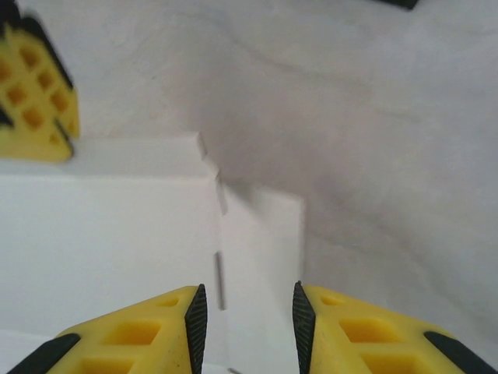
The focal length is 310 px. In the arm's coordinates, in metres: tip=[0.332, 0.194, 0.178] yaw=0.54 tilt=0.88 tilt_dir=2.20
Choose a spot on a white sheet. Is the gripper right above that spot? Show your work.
White sheet: pixel (355, 105)
Going straight down, the gripper lands at: (273, 316)
Gap right in the picture ≈ 0.092 m
Gap up in the picture ≈ 0.198 m
Picture right, in the arm's axes = (cos(yaw), sin(yaw)) = (cos(0.54), sin(0.54)) = (0.858, 0.514)
Picture up, in the arm's axes = (-sin(yaw), cos(yaw)) = (-0.514, 0.858)
Move = gap right × picture right + gap up × picture up = 0.092 × (0.858, 0.514) + 0.198 × (-0.514, 0.858) = (-0.023, 0.217) m
New position = tip + move = (0.332, 0.194) + (-0.023, 0.217) = (0.309, 0.411) m
Distance to move = √((-0.023)² + 0.217²) = 0.218 m
Lined up (within 0.02 m)? 0.218 ≥ 0.02, so no
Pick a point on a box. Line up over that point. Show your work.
Box: pixel (118, 226)
Going straight down, the gripper lands at: (273, 316)
Gap right in the picture ≈ -0.091 m
Gap up in the picture ≈ 0.051 m
Picture right, in the arm's axes = (cos(yaw), sin(yaw)) = (cos(0.54), sin(0.54)) = (0.858, 0.514)
Picture up, in the arm's axes = (-sin(yaw), cos(yaw)) = (-0.514, 0.858)
Move = gap right × picture right + gap up × picture up = -0.091 × (0.858, 0.514) + 0.051 × (-0.514, 0.858) = (-0.104, -0.003) m
New position = tip + move = (0.332, 0.194) + (-0.104, -0.003) = (0.228, 0.191) m
Distance to move = √((-0.104)² + (-0.003)²) = 0.104 m
Lined up to begin with (within 0.02 m)? 0.104 ≥ 0.02, so no
